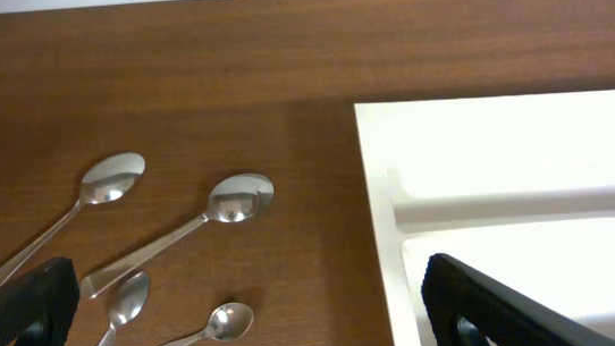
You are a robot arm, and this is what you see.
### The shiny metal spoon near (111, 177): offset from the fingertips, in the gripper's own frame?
left by 13.2 centimeters, down by 10.5 centimeters, forward by 22.4 centimeters

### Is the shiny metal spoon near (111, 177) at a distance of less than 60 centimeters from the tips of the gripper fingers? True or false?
true

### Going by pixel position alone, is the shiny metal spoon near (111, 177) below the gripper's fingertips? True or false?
false

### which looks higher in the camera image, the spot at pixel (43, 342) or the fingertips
the fingertips

